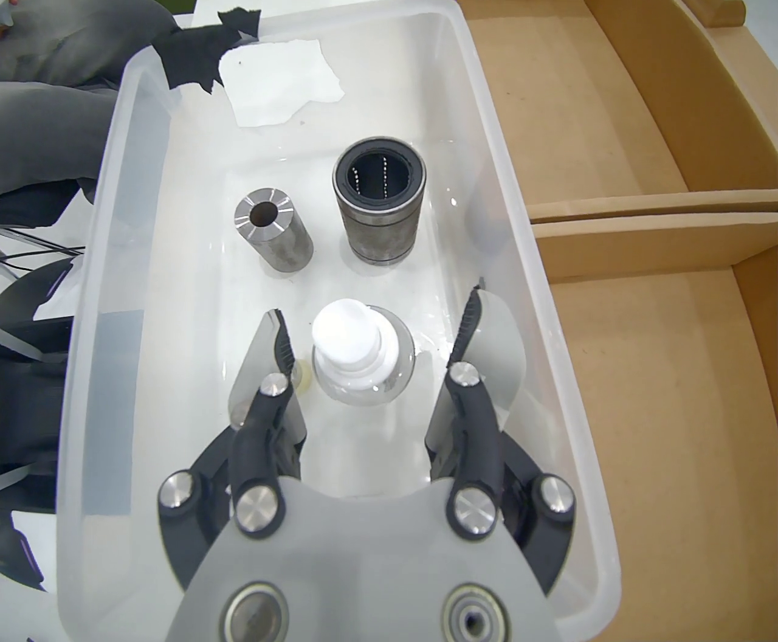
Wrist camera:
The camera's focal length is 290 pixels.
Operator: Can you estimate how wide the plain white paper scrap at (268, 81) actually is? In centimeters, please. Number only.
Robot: 5
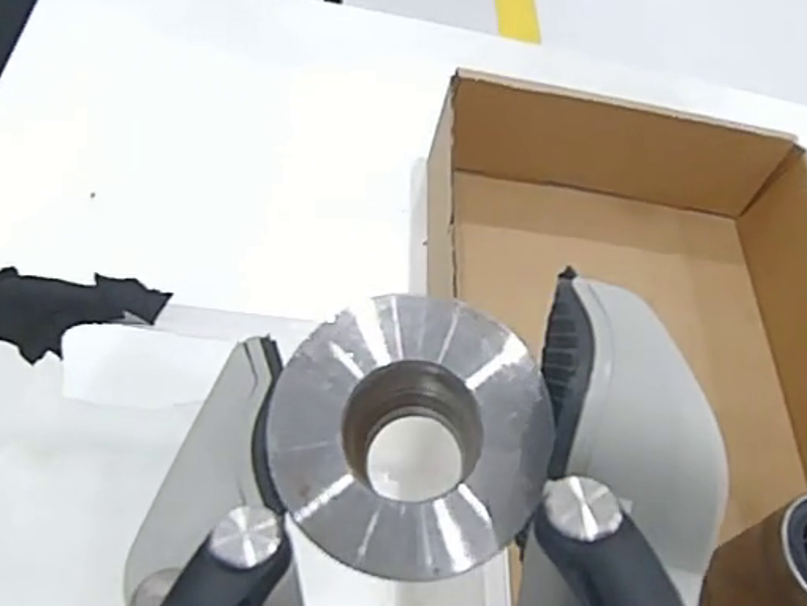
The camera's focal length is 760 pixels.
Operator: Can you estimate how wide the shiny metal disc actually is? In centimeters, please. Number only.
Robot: 4
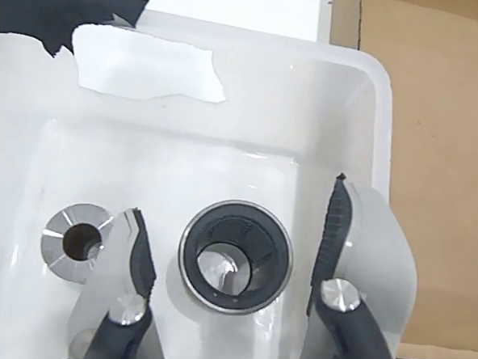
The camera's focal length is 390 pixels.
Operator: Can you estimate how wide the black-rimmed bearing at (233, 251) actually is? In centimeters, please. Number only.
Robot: 5
